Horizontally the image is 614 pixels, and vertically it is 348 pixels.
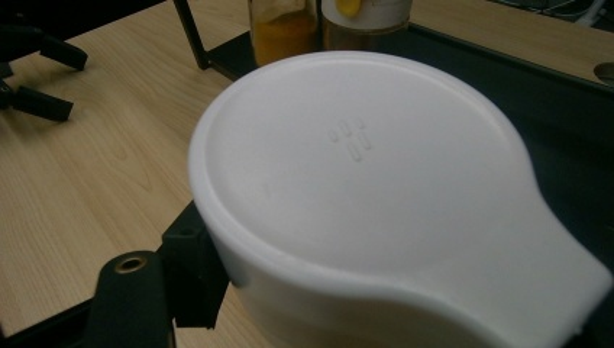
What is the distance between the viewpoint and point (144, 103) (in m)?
0.32

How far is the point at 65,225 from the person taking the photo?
233 millimetres

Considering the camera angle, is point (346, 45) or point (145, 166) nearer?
point (346, 45)

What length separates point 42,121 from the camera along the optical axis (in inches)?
12.32

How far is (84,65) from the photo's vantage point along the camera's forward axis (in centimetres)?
37.5

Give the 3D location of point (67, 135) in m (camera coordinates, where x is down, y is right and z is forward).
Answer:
(-0.037, -0.227, 0.297)

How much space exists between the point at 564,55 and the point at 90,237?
47.8cm

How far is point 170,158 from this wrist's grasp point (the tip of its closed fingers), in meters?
0.20

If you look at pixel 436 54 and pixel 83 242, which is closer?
pixel 83 242

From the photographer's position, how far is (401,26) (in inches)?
8.08

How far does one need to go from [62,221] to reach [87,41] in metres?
0.29

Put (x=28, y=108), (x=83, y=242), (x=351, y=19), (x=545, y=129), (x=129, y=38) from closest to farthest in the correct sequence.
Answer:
(x=351, y=19) → (x=83, y=242) → (x=545, y=129) → (x=28, y=108) → (x=129, y=38)

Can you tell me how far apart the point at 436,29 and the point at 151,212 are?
375 millimetres

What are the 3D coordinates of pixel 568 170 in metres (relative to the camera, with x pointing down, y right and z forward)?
(-0.003, 0.186, 0.221)

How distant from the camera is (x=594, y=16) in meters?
1.46

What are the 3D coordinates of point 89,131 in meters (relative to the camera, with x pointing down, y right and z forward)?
(-0.042, -0.208, 0.300)

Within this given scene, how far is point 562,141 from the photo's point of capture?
23.8cm

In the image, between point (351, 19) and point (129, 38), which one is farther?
point (129, 38)

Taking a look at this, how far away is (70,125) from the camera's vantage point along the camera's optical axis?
1.006 ft

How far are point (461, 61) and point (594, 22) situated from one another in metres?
1.77

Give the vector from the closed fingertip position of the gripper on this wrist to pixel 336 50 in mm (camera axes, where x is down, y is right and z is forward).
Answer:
(-95, 12, 105)

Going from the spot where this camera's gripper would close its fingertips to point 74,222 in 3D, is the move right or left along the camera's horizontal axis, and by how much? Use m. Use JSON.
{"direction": "left", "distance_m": 0.183}

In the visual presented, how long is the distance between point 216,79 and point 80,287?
23.0 centimetres

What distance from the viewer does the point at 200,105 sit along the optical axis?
315 millimetres

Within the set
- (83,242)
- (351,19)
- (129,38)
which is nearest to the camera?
(351,19)

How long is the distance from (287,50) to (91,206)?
0.20 meters

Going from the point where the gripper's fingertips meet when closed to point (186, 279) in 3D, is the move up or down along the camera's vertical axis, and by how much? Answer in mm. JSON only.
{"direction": "down", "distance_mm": 17}
